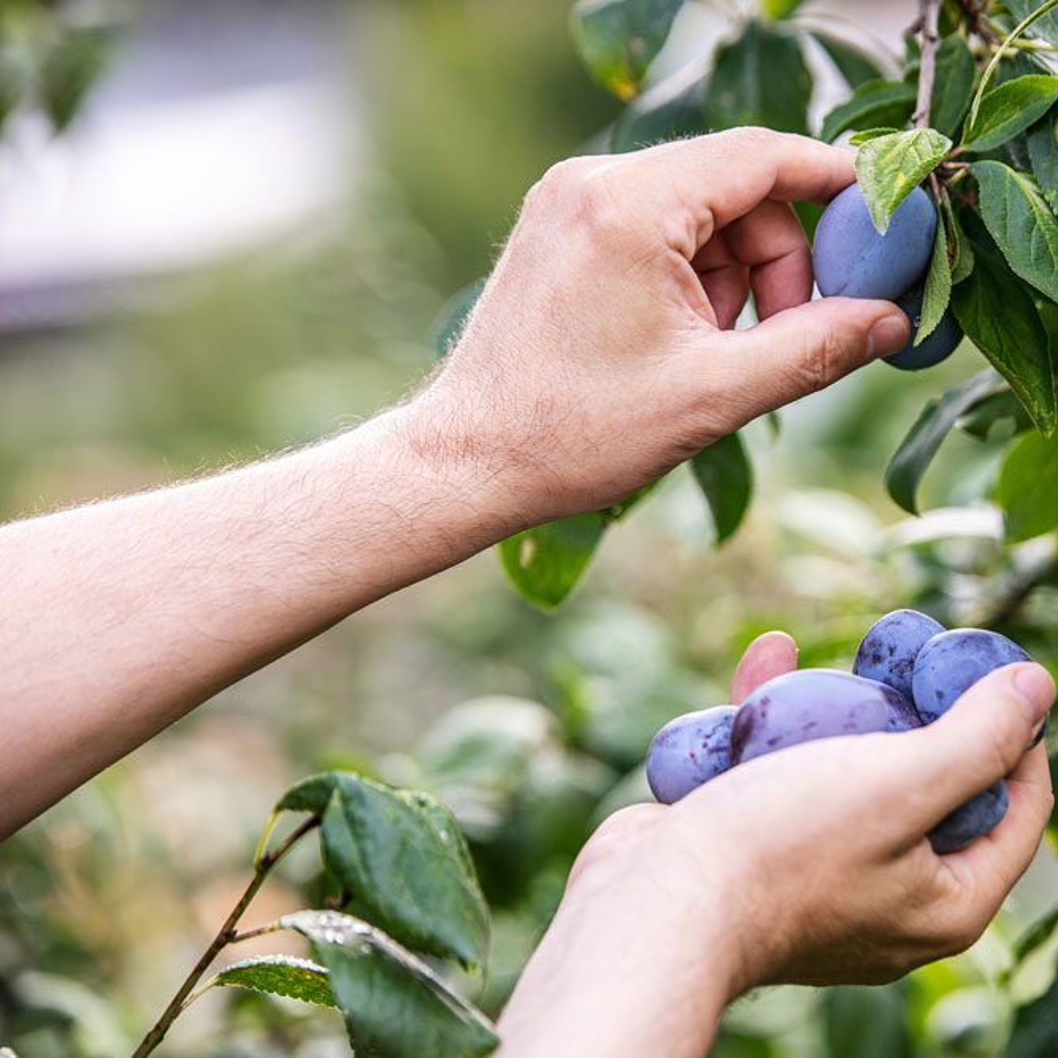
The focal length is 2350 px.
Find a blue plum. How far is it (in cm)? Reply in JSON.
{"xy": [816, 711], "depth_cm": 68.0}
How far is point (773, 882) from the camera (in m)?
0.66
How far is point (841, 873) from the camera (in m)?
0.66
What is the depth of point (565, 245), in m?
0.73
